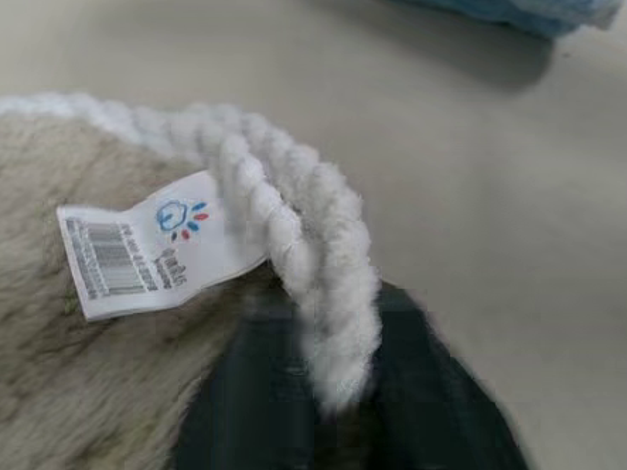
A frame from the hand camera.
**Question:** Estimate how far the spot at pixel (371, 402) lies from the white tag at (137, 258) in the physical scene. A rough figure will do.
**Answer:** Approx. 5 cm.

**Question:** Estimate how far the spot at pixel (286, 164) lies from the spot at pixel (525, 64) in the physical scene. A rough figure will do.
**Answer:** Approx. 20 cm.

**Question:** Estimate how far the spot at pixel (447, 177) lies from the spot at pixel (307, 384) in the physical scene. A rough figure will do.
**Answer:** Approx. 15 cm.

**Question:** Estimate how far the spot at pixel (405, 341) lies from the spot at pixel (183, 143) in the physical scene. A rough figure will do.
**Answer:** Approx. 7 cm.

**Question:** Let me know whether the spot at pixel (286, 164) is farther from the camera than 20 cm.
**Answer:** No.

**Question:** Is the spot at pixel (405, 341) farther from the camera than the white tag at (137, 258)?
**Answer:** No.

